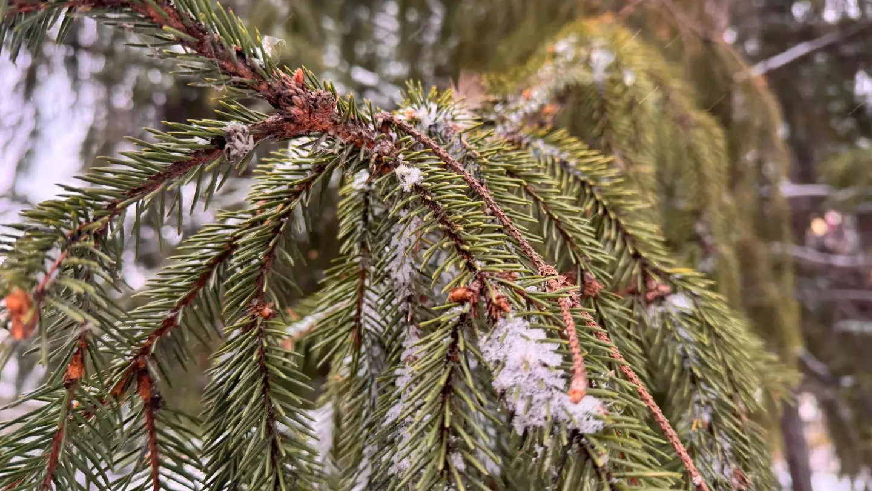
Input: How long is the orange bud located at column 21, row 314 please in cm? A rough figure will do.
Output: 1 cm
